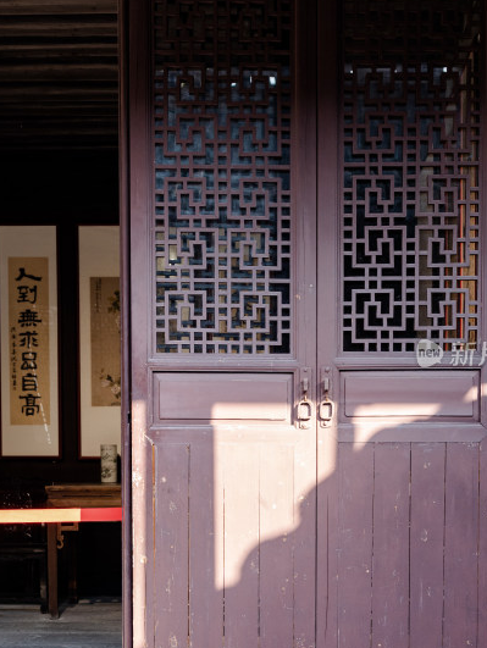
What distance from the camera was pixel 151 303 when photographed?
11.9 ft

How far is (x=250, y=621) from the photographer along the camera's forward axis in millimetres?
3554

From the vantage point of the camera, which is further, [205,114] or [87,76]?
[87,76]

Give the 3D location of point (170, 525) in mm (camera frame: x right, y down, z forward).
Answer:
(-301, 828, 3584)

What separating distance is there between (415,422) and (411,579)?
0.64 m

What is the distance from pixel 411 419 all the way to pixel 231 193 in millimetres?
1184

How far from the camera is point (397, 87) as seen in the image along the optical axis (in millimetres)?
3601

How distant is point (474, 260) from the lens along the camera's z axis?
358cm

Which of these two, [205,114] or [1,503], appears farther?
[1,503]

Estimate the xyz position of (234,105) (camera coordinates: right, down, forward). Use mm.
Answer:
(-34, -889, 3599)

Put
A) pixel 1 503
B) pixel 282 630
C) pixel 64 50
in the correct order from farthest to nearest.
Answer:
1. pixel 1 503
2. pixel 64 50
3. pixel 282 630

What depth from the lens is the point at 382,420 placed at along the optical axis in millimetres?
3581

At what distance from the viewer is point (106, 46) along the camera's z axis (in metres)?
5.06

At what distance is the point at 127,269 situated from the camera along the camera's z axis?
360 centimetres

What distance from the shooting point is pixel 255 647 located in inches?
140

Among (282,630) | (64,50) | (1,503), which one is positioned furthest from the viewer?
(1,503)

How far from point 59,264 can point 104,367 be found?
2.77ft

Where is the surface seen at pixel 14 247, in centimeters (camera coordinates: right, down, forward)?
(-171, -57, 660)

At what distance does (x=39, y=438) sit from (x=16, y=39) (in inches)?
115

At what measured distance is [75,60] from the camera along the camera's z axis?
5292 mm

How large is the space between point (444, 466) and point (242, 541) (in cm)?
88

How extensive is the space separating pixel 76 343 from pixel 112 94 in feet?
6.15
